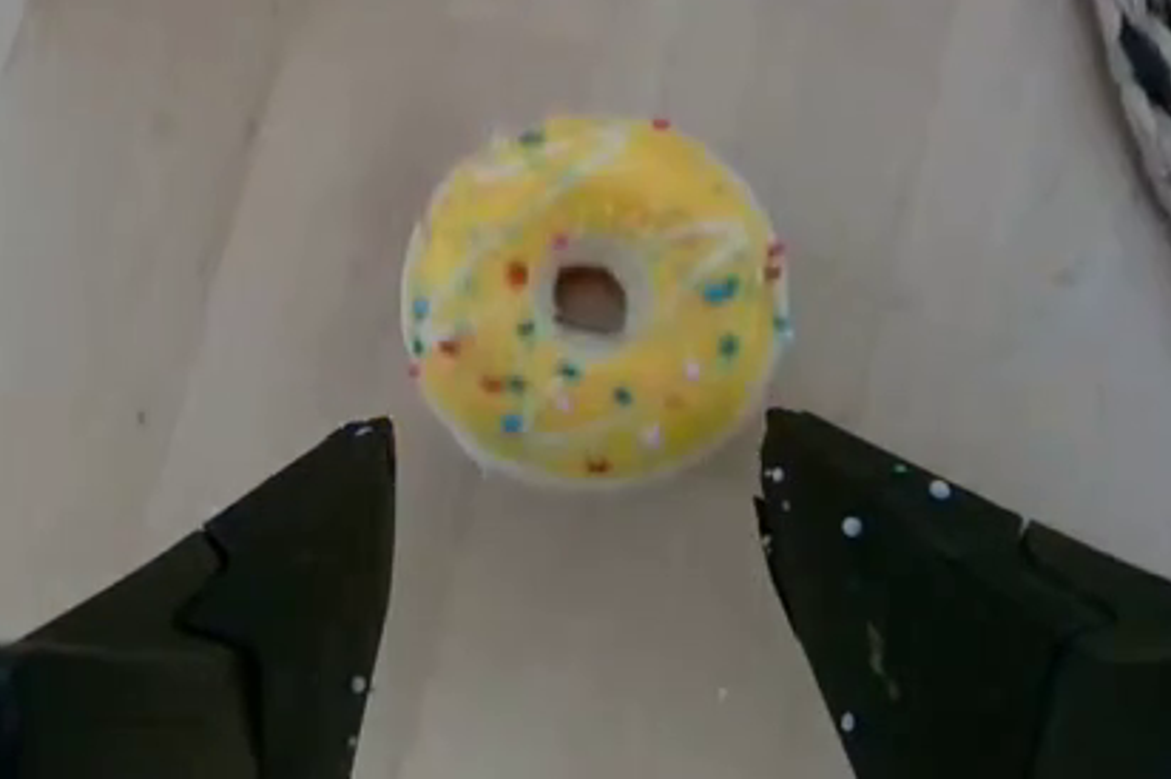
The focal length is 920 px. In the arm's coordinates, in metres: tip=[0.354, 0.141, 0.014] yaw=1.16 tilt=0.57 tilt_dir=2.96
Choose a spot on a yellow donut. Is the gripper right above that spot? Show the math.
Yellow donut: at (575, 407)
Going straight down, the gripper lands at: (570, 438)
Error right in the image ~ 0.001 m
Error up in the image ~ 0.004 m
Image right, in the arm's axes = (cos(yaw), sin(yaw)) = (cos(1.16), sin(1.16)) = (0.399, 0.917)
Image up, in the arm's axes = (-sin(yaw), cos(yaw)) = (-0.917, 0.399)
Move = error right * image right + error up * image up = 0.001 * (0.399, 0.917) + 0.004 * (-0.917, 0.399) = (-0.003, 0.003) m
New position = tip + move = (0.354, 0.141) + (-0.003, 0.003) = (0.351, 0.144) m
Length of the move = sqrt((-0.003)**2 + 0.003**2) = 0.004 m
Lined up (within 0.02 m)? 0.004 < 0.02, so yes
